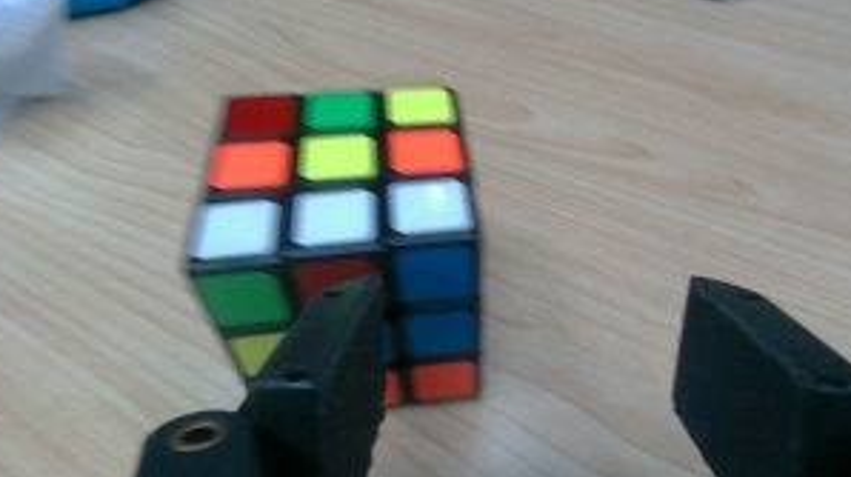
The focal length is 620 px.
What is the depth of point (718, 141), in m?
0.234
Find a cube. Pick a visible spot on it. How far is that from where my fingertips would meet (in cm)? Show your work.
Where the fingertips would meet: pixel (519, 332), depth ≈ 11.2 cm
Cube: pixel (338, 224), depth ≈ 11.3 cm
Forward = object depth - fingertip depth = 11.3 - 11.2 = 0.1 cm
Right of the fingertips ≈ -3.3 cm
Down from the fingertips ≈ -2.0 cm
Distance = sqrt(forward^2 + right^2 + down^2) = sqrt(0.1^2 + (-3.3)^2 + (-2.0)^2) = 3.9 cm
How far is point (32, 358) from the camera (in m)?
0.165
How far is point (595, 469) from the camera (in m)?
0.147
